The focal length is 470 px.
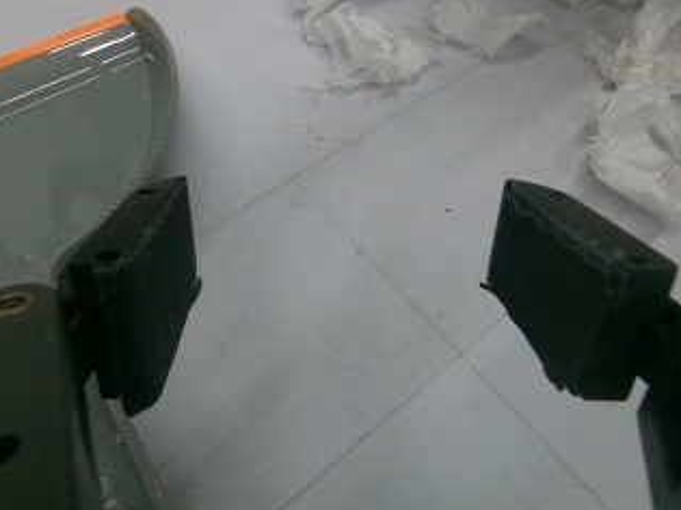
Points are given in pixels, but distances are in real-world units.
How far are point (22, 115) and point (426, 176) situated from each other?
180 millimetres

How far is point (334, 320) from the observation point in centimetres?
16.3

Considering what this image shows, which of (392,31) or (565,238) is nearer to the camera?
(565,238)

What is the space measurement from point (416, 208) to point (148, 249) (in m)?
0.12

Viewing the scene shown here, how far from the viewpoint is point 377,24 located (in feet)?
0.77

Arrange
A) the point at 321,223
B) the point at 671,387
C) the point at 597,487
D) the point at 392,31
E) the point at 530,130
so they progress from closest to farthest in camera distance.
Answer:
the point at 671,387, the point at 597,487, the point at 321,223, the point at 530,130, the point at 392,31

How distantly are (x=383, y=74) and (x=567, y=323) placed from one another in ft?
0.54

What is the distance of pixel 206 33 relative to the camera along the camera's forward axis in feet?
0.76

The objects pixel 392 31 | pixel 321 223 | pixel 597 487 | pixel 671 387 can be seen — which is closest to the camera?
pixel 671 387

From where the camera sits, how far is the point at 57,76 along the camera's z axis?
21.1 cm

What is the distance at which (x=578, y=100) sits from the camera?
0.709 feet

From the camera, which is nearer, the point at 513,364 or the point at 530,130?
the point at 513,364

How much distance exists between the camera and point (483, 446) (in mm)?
145

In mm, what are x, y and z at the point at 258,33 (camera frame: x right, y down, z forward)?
(-42, -111, 233)

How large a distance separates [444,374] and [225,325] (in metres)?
0.07

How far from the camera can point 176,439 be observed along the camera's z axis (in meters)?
0.14

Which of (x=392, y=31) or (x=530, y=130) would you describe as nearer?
(x=530, y=130)

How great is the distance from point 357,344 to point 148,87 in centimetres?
15.3

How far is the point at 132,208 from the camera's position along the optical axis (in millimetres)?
91

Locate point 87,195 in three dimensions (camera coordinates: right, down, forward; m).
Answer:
(-0.102, -0.024, 0.183)

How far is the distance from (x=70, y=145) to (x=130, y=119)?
0.091 ft

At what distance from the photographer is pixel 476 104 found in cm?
21.3

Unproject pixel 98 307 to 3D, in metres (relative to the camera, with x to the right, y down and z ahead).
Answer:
(-0.039, 0.008, 0.073)
